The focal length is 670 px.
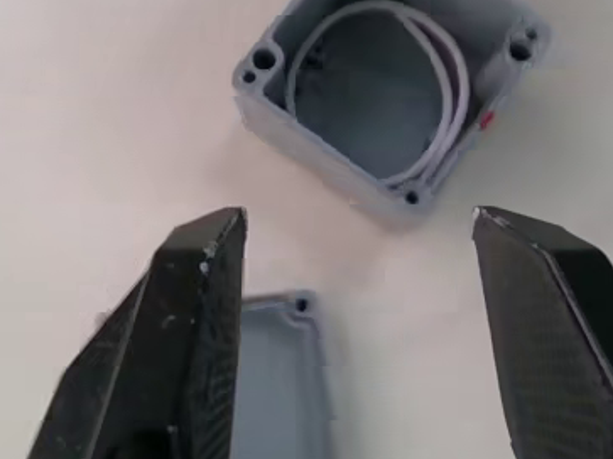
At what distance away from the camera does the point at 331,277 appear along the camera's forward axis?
22.7cm

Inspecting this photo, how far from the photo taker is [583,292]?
71 mm

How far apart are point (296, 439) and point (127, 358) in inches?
6.25

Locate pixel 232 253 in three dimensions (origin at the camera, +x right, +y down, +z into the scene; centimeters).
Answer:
(-1.0, 0.3, 9.1)

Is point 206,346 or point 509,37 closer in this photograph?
point 206,346

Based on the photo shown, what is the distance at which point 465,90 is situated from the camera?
20.7cm

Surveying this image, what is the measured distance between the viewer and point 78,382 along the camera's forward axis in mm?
65

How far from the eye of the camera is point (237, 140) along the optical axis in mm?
238

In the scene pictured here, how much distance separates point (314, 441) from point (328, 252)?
0.06 metres

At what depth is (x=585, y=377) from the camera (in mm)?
66

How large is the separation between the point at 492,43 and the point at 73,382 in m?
0.18

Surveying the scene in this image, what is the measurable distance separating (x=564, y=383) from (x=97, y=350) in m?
0.05

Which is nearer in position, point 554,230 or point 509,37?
point 554,230

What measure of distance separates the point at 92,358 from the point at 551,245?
0.05 metres

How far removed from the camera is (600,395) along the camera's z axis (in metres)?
0.06

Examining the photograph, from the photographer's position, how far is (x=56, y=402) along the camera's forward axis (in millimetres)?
63

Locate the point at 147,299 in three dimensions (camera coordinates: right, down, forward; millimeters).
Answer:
(-17, 7, 70)

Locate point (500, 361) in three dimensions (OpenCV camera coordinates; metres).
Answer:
(0.027, 0.018, 0.094)

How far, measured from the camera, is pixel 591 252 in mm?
78

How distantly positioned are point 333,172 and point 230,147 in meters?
0.04
